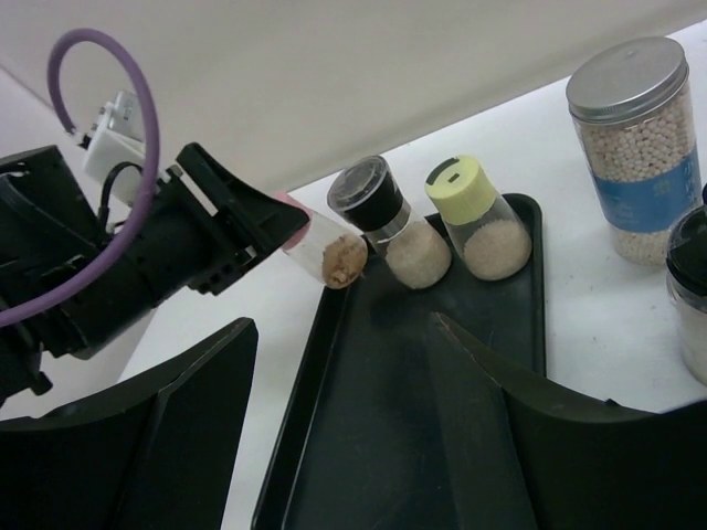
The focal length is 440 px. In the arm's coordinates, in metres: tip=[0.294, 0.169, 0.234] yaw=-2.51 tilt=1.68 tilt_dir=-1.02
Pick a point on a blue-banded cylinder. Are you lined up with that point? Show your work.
Blue-banded cylinder: at (641, 145)
Going straight down, the gripper lands at: (548, 507)
Offset right in the image ≈ 0.138 m
Offset up in the image ≈ 0.128 m
Image right, in the arm's axes = (cos(yaw), sin(yaw)) = (cos(-2.51), sin(-2.51)) = (-0.807, -0.590)
Image up, in the arm's axes = (-sin(yaw), cos(yaw)) = (0.590, -0.807)
Move = offset right * image right + offset up * image up = 0.138 * (-0.807, -0.590) + 0.128 * (0.590, -0.807) = (-0.036, -0.185) m
Target = tip + move = (0.294, 0.169) + (-0.036, -0.185) = (0.258, -0.016) m
Distance to move = sqrt((-0.036)^2 + (-0.185)^2) = 0.188 m
Lined up (within 0.02 m)? 0.188 >= 0.02, so no
